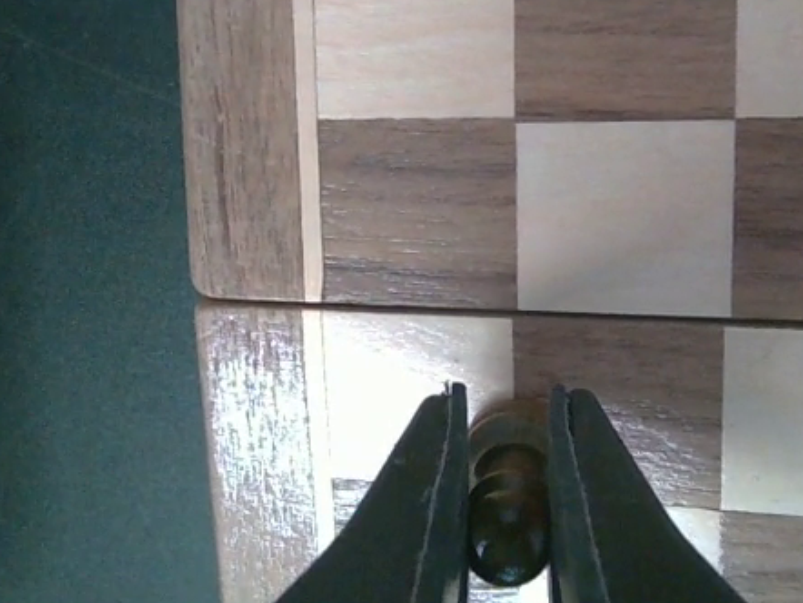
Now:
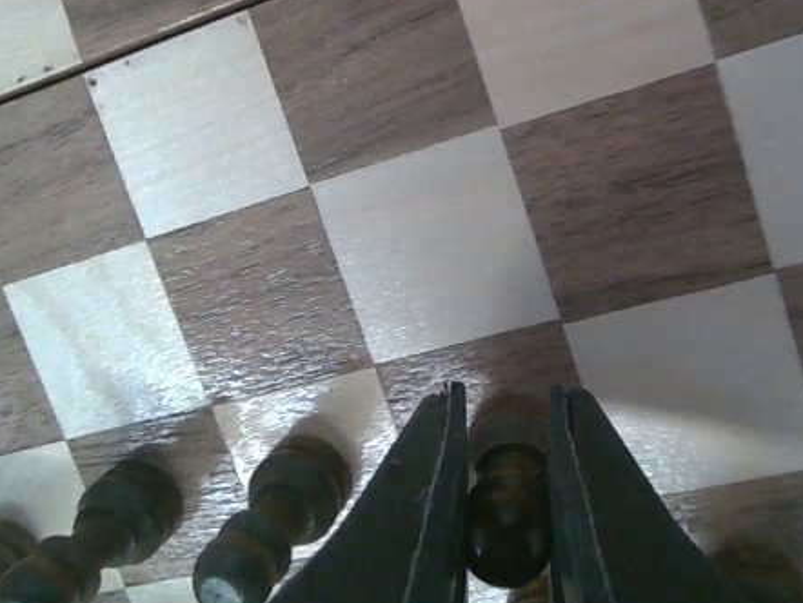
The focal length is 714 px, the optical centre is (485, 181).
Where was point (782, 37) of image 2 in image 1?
out of view
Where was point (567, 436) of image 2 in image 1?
on the gripper
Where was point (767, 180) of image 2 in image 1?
out of view
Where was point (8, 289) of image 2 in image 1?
out of view
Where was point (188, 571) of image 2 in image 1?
out of view
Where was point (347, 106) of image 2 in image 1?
out of view
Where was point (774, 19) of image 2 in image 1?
out of view
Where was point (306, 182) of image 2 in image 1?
out of view
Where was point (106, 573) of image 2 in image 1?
out of view
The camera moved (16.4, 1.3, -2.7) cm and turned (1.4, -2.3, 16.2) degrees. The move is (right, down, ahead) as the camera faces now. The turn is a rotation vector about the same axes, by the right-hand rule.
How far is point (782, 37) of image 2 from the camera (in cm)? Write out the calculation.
In image 1: out of view, so can't triangulate
Depth ≈ 9.2 cm
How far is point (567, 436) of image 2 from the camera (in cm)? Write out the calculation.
In image 1: it moves with the camera, so can't triangulate
Depth ≈ 7.5 cm
